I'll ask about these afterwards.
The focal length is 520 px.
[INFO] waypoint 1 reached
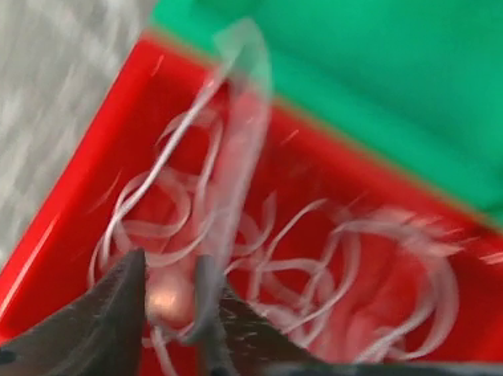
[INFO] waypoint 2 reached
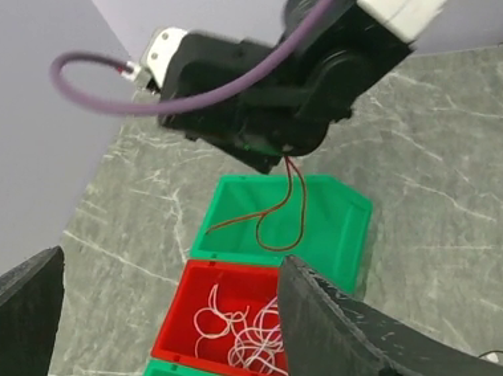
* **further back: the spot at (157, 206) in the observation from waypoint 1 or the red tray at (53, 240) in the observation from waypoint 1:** The spot at (157, 206) in the observation from waypoint 1.
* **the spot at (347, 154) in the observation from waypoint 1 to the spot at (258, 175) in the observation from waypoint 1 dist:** 7 cm.
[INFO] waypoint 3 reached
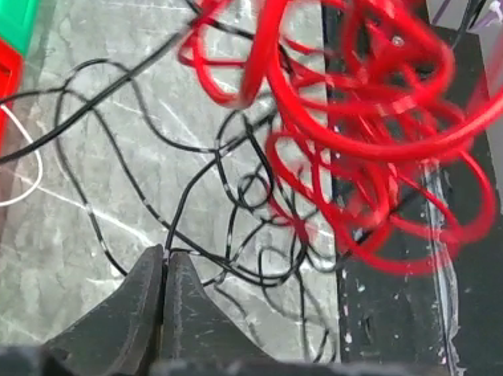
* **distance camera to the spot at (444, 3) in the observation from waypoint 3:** 45 cm.
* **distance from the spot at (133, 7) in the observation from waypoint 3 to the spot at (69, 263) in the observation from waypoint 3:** 20 cm.
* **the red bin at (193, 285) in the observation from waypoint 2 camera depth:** 59 cm.
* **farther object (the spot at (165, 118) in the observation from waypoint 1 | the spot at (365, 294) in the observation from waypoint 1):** The spot at (365, 294) in the observation from waypoint 1.
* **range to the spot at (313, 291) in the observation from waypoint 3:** 32 cm.
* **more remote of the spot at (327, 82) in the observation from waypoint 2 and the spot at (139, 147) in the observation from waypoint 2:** The spot at (139, 147) in the observation from waypoint 2.
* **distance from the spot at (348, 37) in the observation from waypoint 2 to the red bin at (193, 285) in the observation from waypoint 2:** 36 cm.
